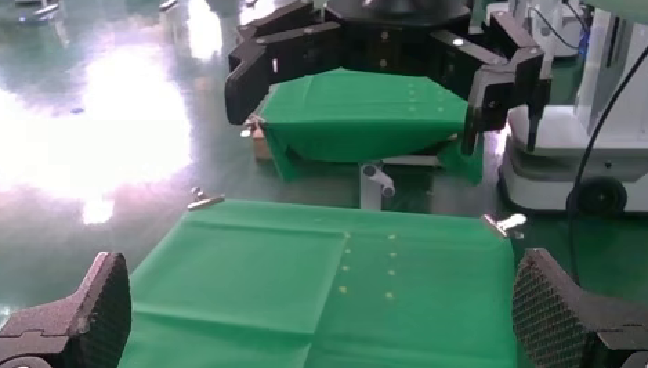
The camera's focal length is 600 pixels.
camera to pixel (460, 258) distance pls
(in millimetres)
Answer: 1004 mm.
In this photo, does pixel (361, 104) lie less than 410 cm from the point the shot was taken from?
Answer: Yes.
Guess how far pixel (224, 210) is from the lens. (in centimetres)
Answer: 110.0 cm.
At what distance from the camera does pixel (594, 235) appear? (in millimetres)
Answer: 1989 mm.
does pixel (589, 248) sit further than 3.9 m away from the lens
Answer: No.
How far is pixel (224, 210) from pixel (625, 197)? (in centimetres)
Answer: 150.0 cm.
